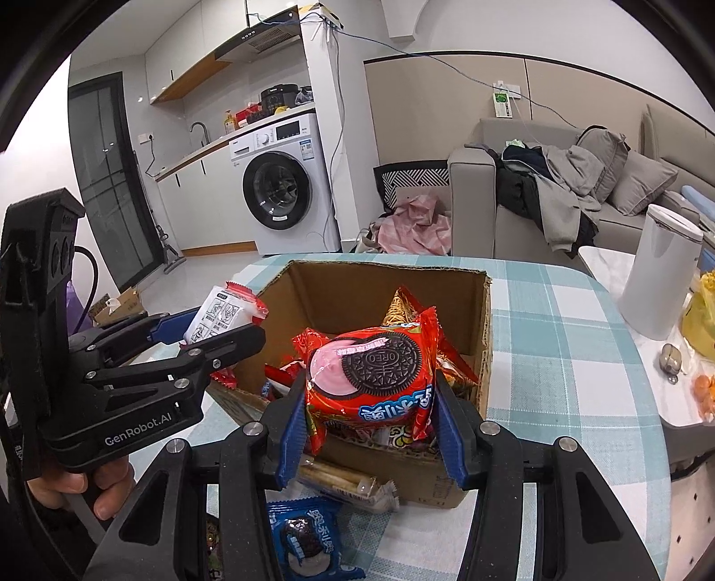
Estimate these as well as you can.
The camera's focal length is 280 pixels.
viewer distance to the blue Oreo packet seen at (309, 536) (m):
0.13
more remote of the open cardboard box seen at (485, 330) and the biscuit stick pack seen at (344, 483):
open cardboard box
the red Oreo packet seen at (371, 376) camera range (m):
0.10
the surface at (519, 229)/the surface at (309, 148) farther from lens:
surface at (309, 148)
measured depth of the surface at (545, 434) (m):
0.18
